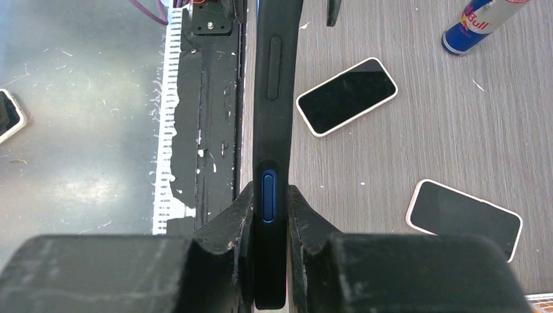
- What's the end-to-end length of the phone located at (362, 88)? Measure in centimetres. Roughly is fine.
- 15 centimetres.
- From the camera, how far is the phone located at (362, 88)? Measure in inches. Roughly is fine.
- 18 inches.
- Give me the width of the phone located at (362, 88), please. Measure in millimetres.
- 77 millimetres.
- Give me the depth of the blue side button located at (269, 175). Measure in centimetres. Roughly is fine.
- 9 centimetres.
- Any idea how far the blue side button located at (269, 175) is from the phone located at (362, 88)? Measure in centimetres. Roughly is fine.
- 39 centimetres.
